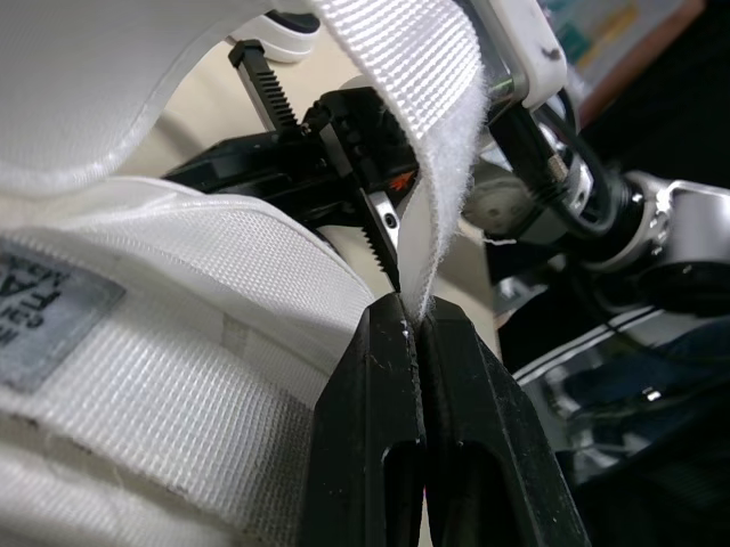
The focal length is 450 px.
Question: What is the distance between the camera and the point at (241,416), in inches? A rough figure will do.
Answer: 3

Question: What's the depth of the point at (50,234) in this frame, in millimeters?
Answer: 73

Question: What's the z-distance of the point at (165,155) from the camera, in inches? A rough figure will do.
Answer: 8

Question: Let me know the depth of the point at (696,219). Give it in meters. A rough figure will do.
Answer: 0.28

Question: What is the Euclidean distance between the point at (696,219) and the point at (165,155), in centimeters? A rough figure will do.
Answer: 31

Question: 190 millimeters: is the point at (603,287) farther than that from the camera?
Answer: yes

